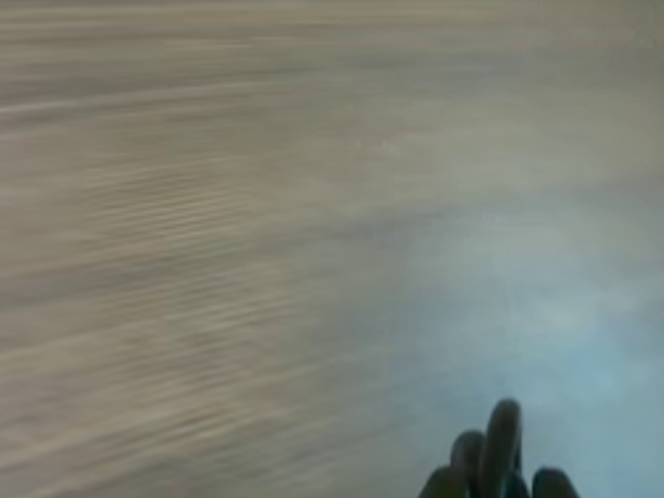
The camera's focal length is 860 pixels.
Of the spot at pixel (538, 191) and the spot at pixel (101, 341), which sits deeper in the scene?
The spot at pixel (538, 191).

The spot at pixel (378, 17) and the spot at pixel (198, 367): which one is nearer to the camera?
The spot at pixel (198, 367).

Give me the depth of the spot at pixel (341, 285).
29.3 centimeters.

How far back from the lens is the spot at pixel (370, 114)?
31.1 centimeters.

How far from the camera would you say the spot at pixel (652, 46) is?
37.8 centimeters.

